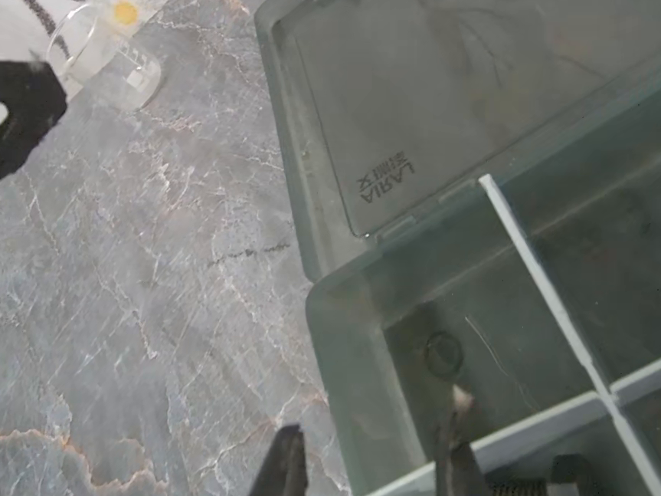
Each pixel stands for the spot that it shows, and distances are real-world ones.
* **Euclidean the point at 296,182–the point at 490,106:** 0.103 meters
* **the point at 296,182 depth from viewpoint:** 0.268 meters
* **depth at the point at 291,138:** 0.274 meters
